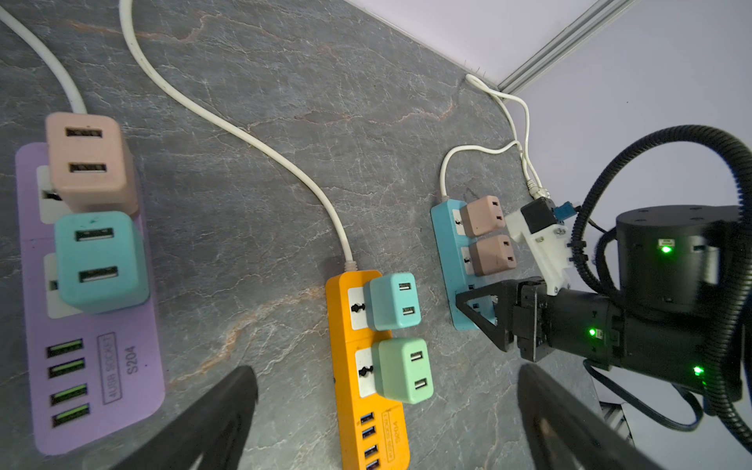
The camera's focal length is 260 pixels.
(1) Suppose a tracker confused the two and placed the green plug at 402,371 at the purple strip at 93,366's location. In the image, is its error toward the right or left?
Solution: Left.
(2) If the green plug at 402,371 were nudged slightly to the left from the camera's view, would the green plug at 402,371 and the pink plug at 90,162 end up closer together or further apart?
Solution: Closer together.
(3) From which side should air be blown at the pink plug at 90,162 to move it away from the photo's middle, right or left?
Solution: Right.
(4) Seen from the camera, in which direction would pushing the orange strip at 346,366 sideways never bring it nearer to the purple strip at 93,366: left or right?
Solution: Right.
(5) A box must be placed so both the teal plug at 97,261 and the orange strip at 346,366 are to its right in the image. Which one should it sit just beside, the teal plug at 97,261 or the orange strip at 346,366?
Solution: The teal plug.
